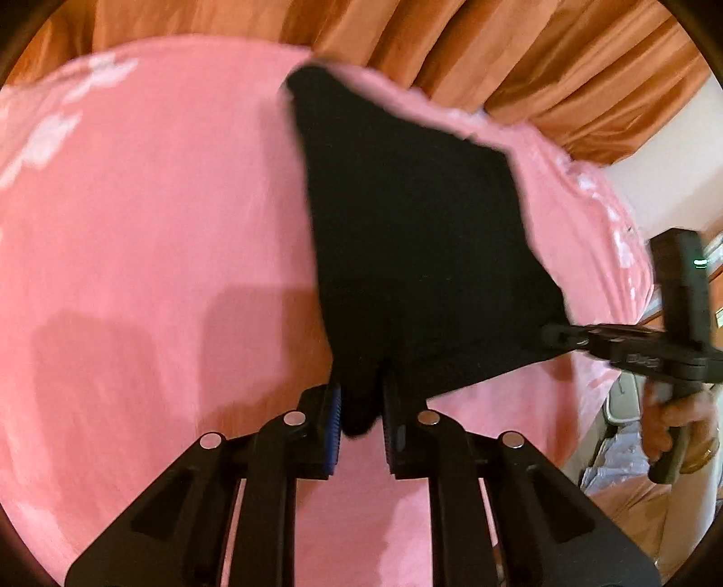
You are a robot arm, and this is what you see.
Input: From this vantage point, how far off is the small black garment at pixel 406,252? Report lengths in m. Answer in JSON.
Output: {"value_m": 0.16}
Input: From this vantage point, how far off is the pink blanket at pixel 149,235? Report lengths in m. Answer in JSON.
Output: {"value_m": 0.12}
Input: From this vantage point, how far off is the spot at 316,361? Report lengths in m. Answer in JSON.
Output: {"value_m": 0.13}
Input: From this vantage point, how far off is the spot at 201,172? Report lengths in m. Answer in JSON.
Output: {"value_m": 0.14}
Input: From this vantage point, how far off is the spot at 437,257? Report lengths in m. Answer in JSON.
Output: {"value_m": 0.17}
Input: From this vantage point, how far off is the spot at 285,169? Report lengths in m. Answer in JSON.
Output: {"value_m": 0.17}
